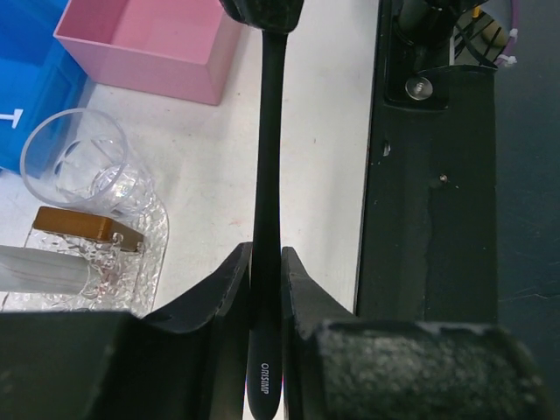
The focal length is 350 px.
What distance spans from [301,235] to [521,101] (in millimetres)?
294

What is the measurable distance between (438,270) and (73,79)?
420 mm

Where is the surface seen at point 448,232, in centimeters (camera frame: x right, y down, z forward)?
(17.2, 1.9, 34.5)

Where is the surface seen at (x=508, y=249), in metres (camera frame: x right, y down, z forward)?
(0.232, 0.036, 0.342)

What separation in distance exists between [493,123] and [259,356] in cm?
38.6

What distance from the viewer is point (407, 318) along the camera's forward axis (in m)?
0.33

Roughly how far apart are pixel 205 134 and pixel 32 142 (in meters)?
0.16

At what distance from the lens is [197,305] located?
82mm

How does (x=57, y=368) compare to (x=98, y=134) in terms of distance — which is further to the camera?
(x=98, y=134)

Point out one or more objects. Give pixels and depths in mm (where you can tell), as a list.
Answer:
- clear cup (83, 162)
- brown block (83, 227): 262 mm
- black base plate (429, 220): 348 mm
- black toothbrush (267, 166): 109 mm
- silvery toothpaste (39, 269): 213 mm
- clear textured tray (150, 249)

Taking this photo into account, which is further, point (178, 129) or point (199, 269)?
point (178, 129)

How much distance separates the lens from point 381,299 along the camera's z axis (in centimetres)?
33.0

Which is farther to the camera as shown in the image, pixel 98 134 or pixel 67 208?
pixel 98 134

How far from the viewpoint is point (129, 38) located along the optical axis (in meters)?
0.40

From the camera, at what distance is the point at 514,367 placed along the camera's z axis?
0.102 ft

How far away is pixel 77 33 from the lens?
0.34m

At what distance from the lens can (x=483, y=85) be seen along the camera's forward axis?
1.269ft

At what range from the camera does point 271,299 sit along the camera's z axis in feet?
0.39
